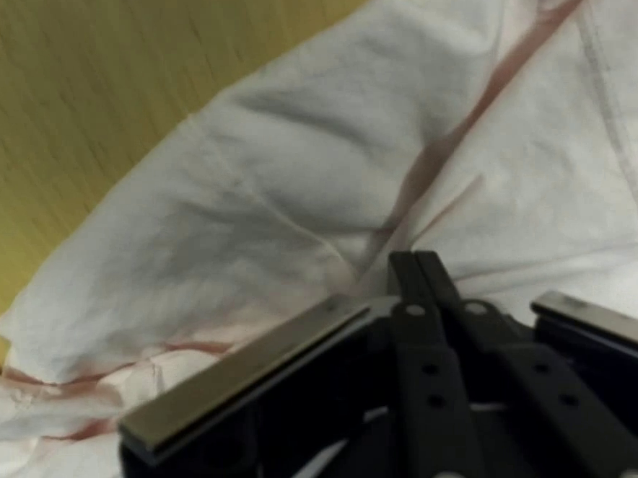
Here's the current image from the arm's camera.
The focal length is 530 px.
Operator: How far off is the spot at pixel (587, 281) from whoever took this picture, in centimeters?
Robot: Approx. 18.4 cm.
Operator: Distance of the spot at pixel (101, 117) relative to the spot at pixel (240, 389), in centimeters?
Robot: Approx. 12.1 cm.
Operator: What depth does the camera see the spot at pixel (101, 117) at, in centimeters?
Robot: Approx. 17.9 cm.
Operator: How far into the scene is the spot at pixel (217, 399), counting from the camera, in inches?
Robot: Approx. 3.7 in.
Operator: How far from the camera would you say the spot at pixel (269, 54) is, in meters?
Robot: Approx. 0.171 m.
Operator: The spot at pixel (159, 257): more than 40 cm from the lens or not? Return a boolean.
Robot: False
